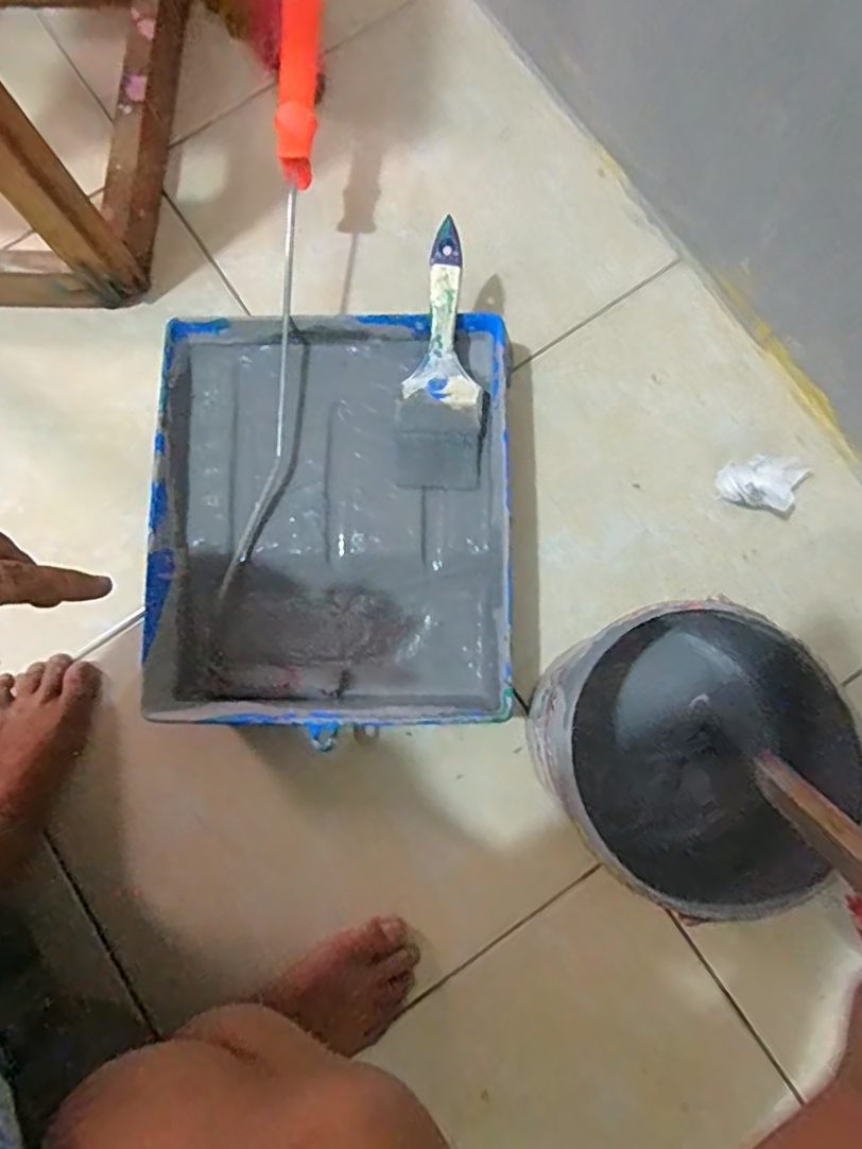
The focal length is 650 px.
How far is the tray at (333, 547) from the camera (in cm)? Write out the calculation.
Endpoints: (327, 317), (327, 749)
Physical span ≈ 37.4 cm
Span in pixels = 749 − 317 = 432 px
Distance = focal length × physical span ÷ span in pixels = 650 × 37.4 ÷ 432 = 56.3 cm
